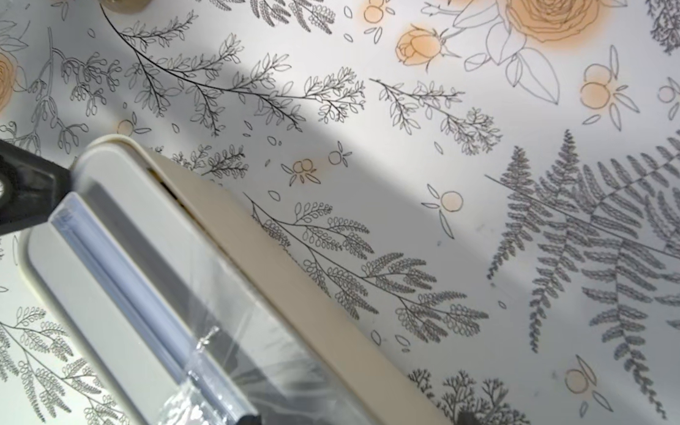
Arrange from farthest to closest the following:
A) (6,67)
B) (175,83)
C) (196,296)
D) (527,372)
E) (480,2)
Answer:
(6,67), (175,83), (480,2), (527,372), (196,296)

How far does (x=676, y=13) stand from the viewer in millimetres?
153

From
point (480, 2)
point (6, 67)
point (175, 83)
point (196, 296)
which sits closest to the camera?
point (196, 296)

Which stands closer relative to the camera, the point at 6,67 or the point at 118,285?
the point at 118,285

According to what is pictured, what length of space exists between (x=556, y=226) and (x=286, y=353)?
109 mm

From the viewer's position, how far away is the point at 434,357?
0.15 metres

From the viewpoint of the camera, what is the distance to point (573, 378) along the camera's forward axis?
5.62 inches

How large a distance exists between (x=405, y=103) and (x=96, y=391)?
0.584 ft

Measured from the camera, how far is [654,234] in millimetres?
144

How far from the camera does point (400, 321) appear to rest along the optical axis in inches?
6.28

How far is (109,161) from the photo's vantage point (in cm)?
12.8

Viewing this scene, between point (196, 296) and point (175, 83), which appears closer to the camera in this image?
point (196, 296)

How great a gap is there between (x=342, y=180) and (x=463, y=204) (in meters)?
0.05

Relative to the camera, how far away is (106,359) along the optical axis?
118 mm

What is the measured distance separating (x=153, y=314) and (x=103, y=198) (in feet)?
0.13

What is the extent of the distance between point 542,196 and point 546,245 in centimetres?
1.7

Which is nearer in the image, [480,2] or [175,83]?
[480,2]

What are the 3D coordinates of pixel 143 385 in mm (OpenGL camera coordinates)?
(-53, -44, -114)

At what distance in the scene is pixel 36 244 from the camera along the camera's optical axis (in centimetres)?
12.7

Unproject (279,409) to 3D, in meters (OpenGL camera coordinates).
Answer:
(-0.015, -0.045, -0.103)

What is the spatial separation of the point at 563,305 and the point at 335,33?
0.14 meters

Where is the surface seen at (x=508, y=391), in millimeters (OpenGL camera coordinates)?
(61, -60, -147)

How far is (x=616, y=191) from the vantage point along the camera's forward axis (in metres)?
0.15
